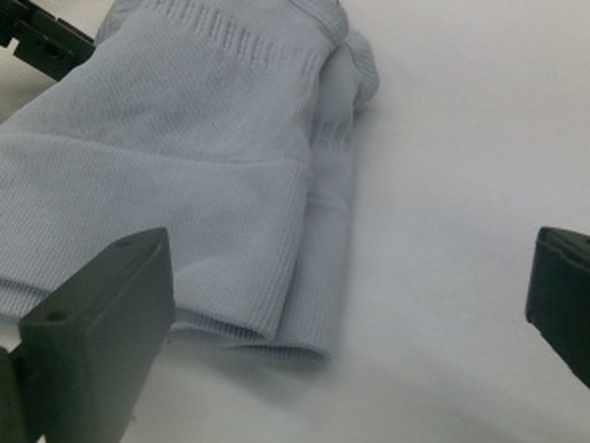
I need to know: is pixel column 425, row 28 nearer the camera than the ribbed hem located at column 218, row 316 is? Write 1 for yes and 0 for no. Answer: 0
How far is pixel column 305, row 64 away from pixel column 2, row 24? Use cm. Round it. Answer: 15 cm
Check whether pixel column 64, row 342 lies at a greater depth than pixel column 305, row 64. Write 1 for yes and 0 for no. Answer: 0
